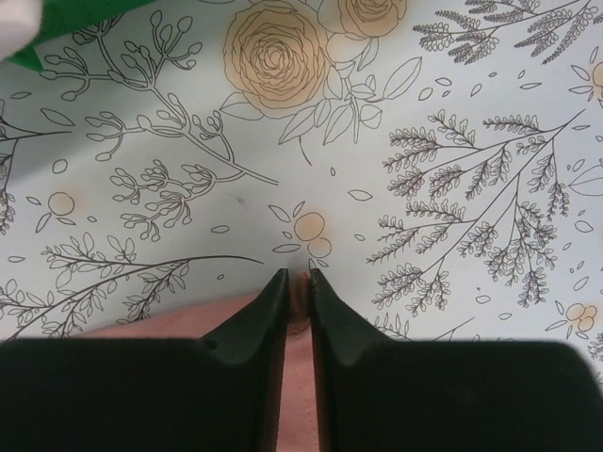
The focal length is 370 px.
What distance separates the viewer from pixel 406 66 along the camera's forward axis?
14.2cm

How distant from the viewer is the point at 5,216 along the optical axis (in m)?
0.135

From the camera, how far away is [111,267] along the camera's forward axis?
14.3 cm

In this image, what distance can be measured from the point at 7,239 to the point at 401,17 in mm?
170

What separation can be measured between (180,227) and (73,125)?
52 millimetres

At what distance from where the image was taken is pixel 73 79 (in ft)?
0.422

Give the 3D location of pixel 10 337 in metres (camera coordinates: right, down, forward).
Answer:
(-0.114, 0.042, 0.144)

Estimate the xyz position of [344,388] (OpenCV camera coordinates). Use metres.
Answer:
(0.005, 0.020, 0.047)

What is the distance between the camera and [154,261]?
14.5cm

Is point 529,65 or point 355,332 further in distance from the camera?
point 529,65

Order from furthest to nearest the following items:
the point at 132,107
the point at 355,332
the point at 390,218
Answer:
the point at 390,218
the point at 132,107
the point at 355,332

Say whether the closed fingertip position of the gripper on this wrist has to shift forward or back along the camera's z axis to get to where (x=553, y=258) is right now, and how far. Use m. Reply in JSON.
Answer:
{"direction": "forward", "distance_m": 0.019}

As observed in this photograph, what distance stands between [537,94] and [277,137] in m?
0.109

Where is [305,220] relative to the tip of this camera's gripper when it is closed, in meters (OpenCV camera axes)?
(0.003, -0.023, 0.000)

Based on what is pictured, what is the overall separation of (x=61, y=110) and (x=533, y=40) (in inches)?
7.18

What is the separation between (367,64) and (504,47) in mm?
57

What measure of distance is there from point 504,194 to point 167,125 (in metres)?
0.141

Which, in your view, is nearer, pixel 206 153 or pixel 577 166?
pixel 206 153

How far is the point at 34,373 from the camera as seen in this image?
1.26 inches

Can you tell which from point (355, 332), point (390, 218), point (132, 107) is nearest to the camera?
point (355, 332)

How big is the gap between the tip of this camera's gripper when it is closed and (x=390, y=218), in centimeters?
4.5

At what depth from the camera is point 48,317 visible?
14.4 cm

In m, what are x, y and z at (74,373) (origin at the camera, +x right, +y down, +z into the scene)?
(-0.020, 0.013, 0.032)

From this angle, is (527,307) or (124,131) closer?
(124,131)

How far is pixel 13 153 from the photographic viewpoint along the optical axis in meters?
0.131

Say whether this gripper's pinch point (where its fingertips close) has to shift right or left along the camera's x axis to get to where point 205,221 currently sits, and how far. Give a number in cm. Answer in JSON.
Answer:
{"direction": "left", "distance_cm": 3.6}

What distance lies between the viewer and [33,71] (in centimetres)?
12.6
